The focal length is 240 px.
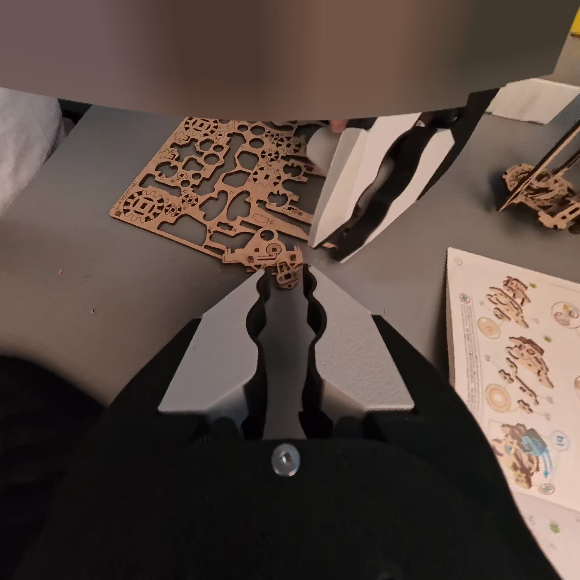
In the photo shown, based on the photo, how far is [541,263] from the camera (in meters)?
0.19

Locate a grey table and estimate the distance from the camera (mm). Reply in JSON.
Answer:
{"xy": [78, 282], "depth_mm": 168}

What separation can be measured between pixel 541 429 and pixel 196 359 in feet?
0.63

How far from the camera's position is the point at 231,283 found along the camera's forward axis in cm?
17.4

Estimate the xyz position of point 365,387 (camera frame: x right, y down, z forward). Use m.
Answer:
(0.021, 0.027, 0.069)

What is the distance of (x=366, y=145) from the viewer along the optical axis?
0.12 metres

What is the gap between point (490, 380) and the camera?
14.6 centimetres

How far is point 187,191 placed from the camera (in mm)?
196

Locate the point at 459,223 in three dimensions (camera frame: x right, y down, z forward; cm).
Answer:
(14.1, -5.5, 20.3)

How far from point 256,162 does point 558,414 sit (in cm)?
27.1

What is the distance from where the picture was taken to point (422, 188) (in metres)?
0.16

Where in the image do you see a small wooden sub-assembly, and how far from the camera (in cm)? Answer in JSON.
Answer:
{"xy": [286, 272], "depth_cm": 17.2}

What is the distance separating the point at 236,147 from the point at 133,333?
0.17 metres

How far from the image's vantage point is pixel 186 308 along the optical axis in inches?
6.53

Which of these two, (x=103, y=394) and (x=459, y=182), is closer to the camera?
(x=103, y=394)

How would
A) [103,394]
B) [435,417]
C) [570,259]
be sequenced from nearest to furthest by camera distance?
[435,417], [103,394], [570,259]

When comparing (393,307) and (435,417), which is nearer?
(435,417)

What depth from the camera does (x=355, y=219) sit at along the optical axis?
18.4 centimetres

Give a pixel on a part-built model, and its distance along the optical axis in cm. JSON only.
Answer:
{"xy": [539, 194], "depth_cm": 19.8}

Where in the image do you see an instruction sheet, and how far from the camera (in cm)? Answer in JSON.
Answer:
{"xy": [502, 361], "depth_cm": 15.2}

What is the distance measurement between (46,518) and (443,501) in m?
0.16
